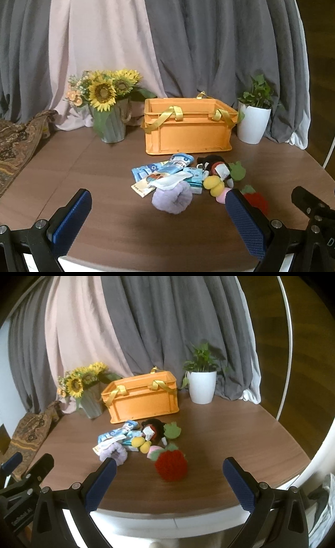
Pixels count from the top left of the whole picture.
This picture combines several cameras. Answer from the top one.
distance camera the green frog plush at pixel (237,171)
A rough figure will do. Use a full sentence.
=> The distance from the camera to the green frog plush at pixel (237,171) is 39 cm.
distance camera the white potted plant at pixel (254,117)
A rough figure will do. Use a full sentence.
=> The distance from the camera to the white potted plant at pixel (254,117) is 53 cm.
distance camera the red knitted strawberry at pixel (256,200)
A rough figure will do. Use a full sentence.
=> The distance from the camera to the red knitted strawberry at pixel (256,200) is 27 cm.
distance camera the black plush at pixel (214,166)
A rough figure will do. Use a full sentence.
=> The distance from the camera to the black plush at pixel (214,166) is 36 cm.
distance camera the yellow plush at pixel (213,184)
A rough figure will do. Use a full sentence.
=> The distance from the camera to the yellow plush at pixel (213,184) is 32 cm.
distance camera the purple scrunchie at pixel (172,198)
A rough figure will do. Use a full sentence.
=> The distance from the camera to the purple scrunchie at pixel (172,198) is 29 cm.
